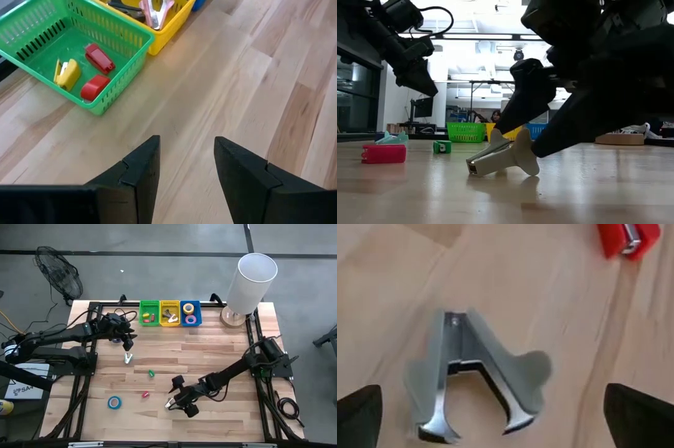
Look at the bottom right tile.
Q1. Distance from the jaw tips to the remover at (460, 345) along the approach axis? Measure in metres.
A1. ~0.027 m

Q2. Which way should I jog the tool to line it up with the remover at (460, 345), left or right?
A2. left

